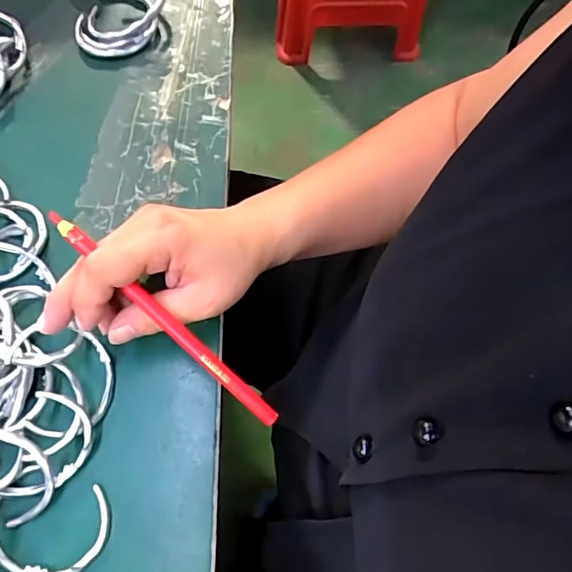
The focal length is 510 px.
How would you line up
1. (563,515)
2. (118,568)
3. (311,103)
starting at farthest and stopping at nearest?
(311,103) > (118,568) > (563,515)

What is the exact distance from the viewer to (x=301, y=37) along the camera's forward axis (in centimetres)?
130.6

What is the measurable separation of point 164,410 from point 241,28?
1289 mm

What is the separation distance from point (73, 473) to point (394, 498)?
0.188 metres

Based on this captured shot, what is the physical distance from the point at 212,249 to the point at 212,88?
0.178 meters

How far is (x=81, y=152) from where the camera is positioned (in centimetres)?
37.5

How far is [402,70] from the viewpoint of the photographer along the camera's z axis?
1.382 m

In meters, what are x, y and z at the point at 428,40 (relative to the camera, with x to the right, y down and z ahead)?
(0.381, -0.658, 1.354)

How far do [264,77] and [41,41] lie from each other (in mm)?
1010

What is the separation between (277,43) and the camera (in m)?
1.355

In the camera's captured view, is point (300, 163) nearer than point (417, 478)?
No

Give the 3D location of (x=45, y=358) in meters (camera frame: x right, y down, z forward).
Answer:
(-0.141, 0.042, 0.295)

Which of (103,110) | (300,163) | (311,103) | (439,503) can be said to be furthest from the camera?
(311,103)

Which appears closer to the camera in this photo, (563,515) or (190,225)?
(563,515)

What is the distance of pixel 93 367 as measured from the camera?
0.320 meters

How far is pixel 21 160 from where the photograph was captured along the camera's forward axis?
0.373 metres

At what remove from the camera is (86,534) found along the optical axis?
27.9cm

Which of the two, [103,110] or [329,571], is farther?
[103,110]

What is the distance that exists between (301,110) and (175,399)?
47.61 inches

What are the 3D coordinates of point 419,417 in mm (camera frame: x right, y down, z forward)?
(52, 51, 197)

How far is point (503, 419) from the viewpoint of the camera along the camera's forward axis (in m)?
0.174

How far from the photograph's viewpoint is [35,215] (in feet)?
1.146

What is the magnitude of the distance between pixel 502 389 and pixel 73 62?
0.394 meters
